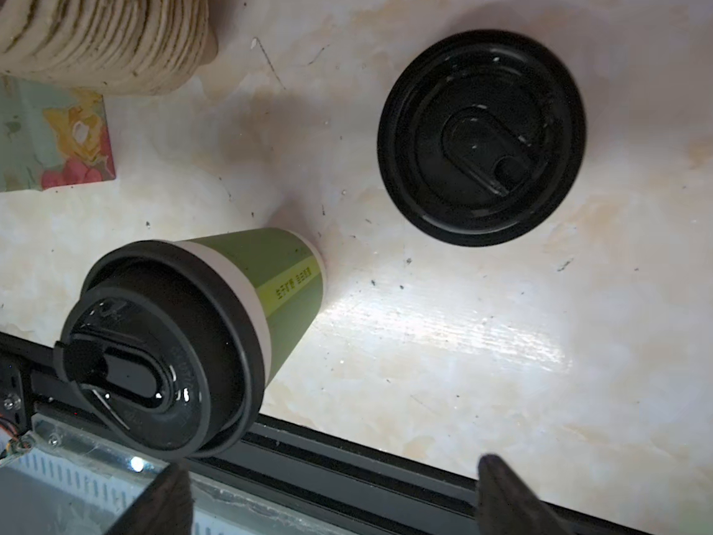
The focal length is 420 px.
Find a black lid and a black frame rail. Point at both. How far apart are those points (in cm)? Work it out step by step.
Black lid: pixel (481, 122), depth ≈ 20.7 cm
Black frame rail: pixel (381, 496), depth ≈ 28.3 cm
Difference in the image plane ≈ 21.9 cm
Depth difference = 28.3 − 20.7 = 7.6 cm
Straight-line distance = √(difference in the image plane² + depth difference²) = √(21.9² + 7.6²) = 23.2 cm
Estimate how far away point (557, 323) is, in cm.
22.8
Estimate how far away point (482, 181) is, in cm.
20.8
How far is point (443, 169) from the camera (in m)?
0.217
